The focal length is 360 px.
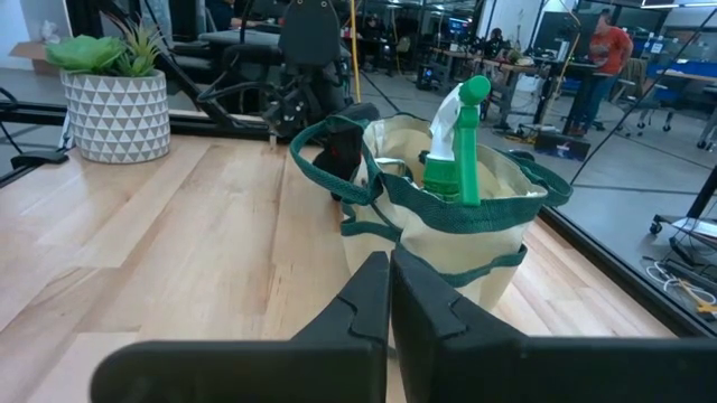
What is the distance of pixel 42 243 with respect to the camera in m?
0.356

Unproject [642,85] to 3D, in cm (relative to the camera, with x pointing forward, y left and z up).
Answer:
(526.9, -419.2, 172.8)

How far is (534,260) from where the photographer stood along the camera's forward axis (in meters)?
0.441

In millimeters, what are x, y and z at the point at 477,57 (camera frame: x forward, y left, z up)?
(5297, -1775, 2137)

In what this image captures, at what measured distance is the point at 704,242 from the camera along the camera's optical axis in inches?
86.80

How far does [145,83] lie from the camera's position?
0.515 meters

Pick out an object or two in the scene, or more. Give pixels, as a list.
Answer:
- green spray bottle [459,147]

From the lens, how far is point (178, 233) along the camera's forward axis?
400mm

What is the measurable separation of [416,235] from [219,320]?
18.2cm

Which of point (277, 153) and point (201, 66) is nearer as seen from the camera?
point (277, 153)

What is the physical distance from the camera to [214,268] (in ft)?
1.165

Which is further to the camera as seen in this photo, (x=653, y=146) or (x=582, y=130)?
(x=653, y=146)

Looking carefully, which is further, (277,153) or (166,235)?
(277,153)

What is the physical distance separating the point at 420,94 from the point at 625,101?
10.207 ft

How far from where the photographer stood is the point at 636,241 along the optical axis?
2.434 meters

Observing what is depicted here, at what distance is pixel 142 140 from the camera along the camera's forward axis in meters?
0.542

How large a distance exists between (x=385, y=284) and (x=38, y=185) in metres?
0.563

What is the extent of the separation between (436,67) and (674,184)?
141.58 inches
